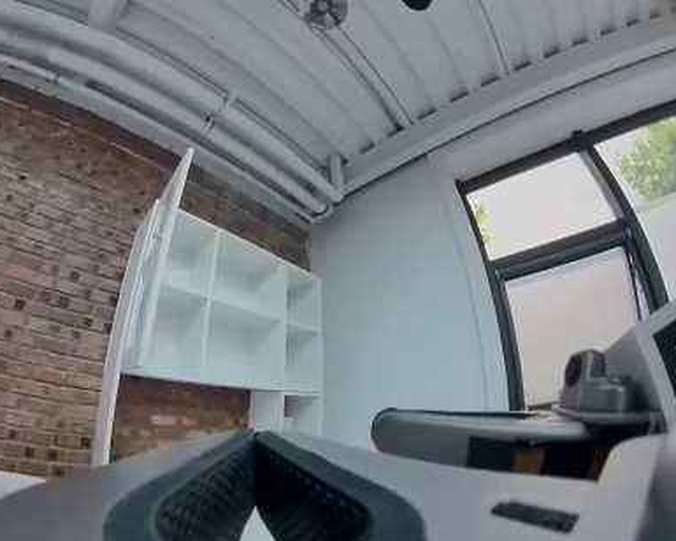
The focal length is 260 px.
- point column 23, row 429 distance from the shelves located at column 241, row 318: 101.7 cm
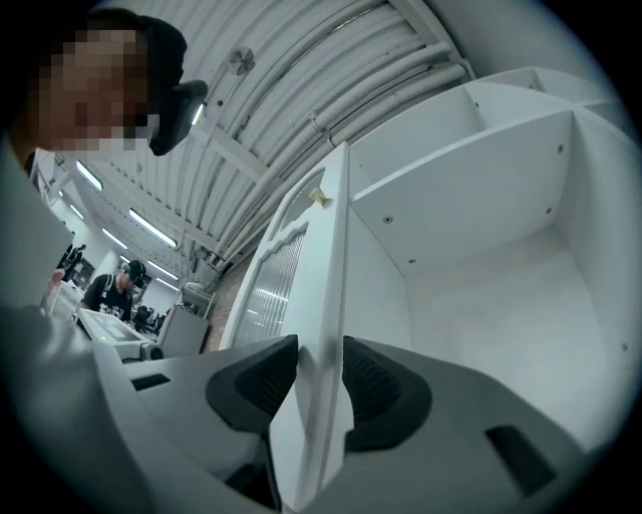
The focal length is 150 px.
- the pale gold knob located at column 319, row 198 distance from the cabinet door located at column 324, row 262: 10.5 cm
